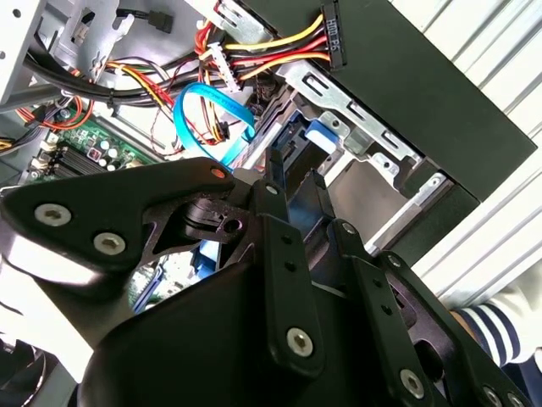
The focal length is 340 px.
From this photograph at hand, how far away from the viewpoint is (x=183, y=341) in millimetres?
62

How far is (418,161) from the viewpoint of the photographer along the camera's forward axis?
0.166 meters

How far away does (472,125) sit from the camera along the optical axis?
6.00 inches

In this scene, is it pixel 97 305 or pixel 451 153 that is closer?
pixel 97 305

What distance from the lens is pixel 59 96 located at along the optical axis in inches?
10.75

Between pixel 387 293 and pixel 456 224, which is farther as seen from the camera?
pixel 456 224

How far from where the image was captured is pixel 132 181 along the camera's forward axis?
87mm

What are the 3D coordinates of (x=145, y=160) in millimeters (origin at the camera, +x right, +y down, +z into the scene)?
(-119, -39, 318)

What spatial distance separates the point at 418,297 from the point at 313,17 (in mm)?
112

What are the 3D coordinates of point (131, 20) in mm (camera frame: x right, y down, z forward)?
(-97, -127, 233)

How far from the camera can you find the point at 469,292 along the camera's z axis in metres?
0.415

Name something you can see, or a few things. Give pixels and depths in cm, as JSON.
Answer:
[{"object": "disk", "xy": [321, 136], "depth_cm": 16.4}]

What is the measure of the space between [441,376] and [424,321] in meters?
0.016

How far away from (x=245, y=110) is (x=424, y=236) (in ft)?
0.421

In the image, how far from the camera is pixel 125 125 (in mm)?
315

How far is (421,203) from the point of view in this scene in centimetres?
17.4

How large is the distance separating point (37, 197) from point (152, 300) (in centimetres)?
35.2

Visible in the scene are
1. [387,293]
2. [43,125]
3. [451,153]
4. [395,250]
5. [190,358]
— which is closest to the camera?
[190,358]
